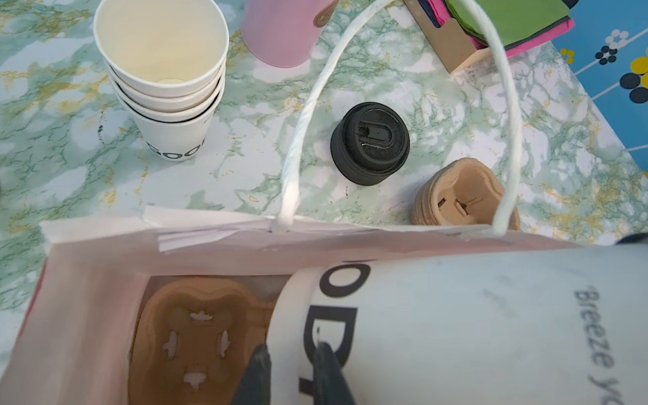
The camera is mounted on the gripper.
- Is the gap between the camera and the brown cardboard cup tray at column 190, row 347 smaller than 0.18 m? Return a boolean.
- false
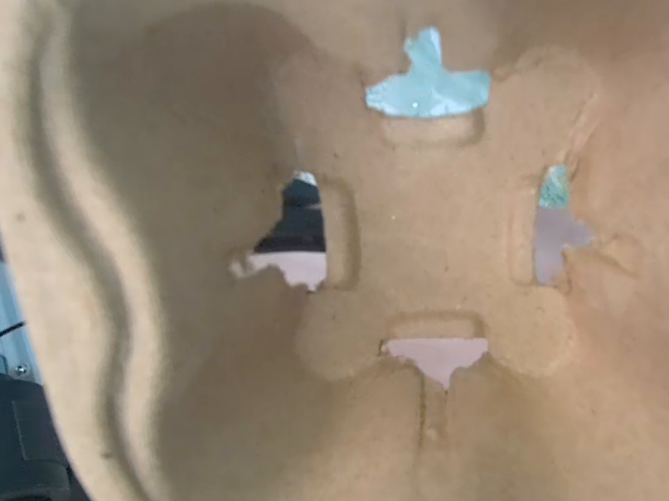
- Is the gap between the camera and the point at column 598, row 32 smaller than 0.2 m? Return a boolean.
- true
